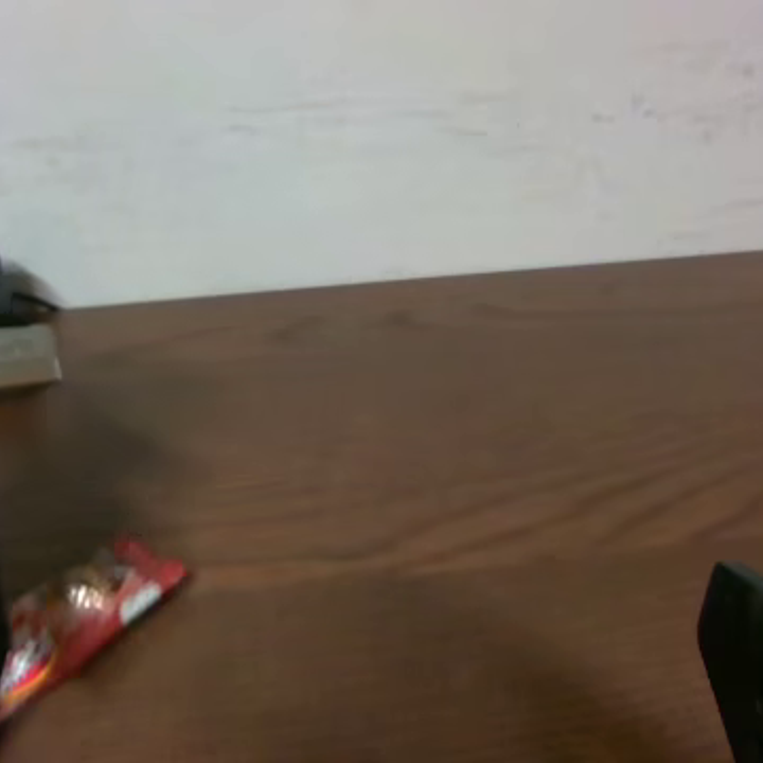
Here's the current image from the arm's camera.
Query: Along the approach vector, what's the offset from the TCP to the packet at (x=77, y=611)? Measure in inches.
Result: Approximately 5.9 inches.
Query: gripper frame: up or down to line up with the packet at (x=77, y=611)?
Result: Shift down.
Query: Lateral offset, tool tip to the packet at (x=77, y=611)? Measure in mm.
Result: Looks like 114 millimetres left.
